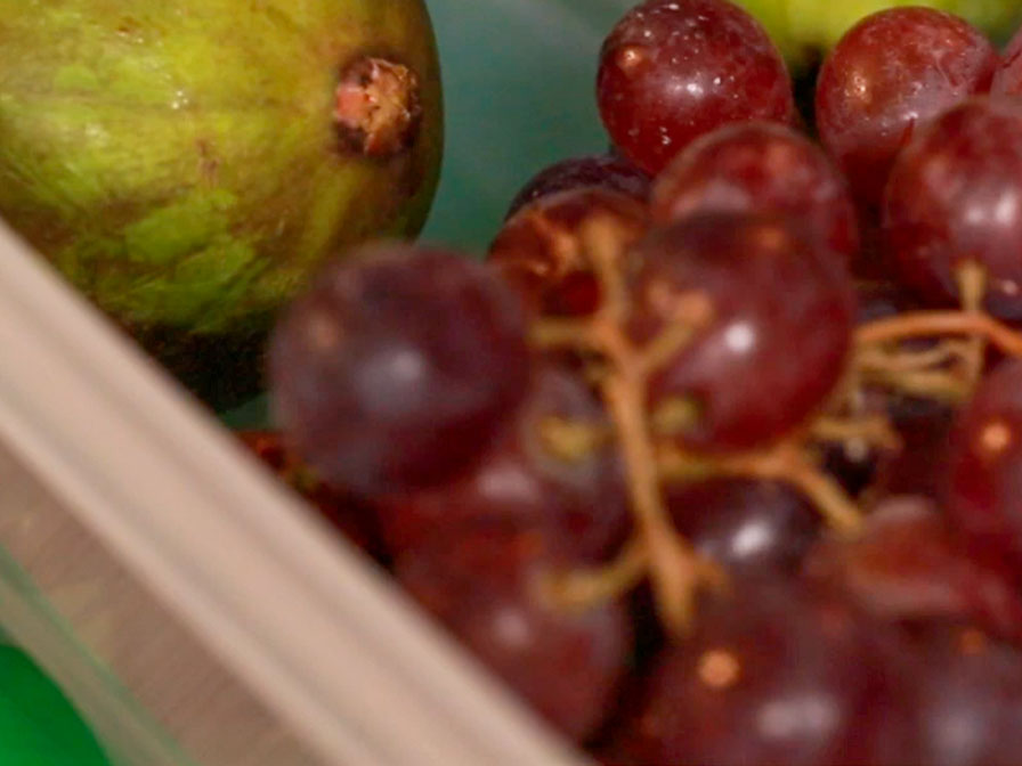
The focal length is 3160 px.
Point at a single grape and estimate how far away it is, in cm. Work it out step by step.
Location: (398, 369)
Edges: (286, 438), (513, 295)
Span in pixels = sqrt((513 - 286)**2 + (438 - 295)**2) = 268 px
Actual span ~ 1.5 cm
Distance from the camera = focal length * actual span / span in pixels = 3160 * 1.5 / 268 = 17.7 cm
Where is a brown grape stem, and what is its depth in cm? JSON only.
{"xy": [963, 327], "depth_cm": 19.6}
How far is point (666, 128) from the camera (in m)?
0.233
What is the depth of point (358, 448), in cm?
18.1
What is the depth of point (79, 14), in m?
0.233
